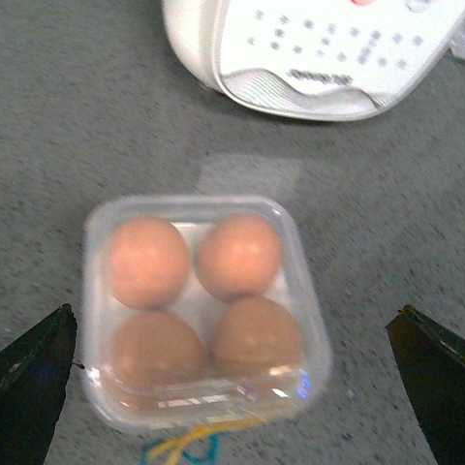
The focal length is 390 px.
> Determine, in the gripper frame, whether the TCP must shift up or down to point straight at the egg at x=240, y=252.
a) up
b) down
b)
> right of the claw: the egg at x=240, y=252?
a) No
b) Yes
b)
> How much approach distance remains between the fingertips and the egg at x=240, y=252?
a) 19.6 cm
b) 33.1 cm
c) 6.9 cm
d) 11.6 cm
c)
